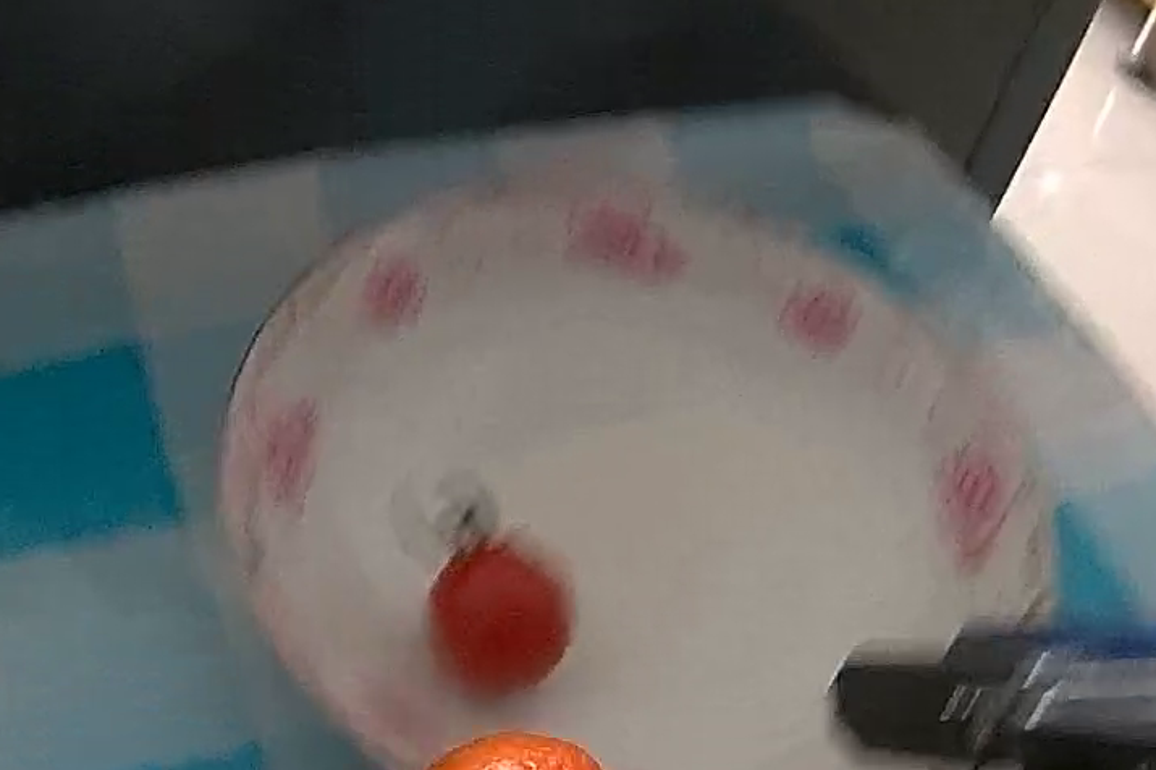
Any idea how wide the red tomato at 502,607 is?
Answer:
About 29 mm
hey which is further back, the red tomato at 502,607 or the white plate
Answer:
The white plate
What's the 3D distance the white plate at 762,469 to the red tomato at 502,607?
Answer:
About 90 mm
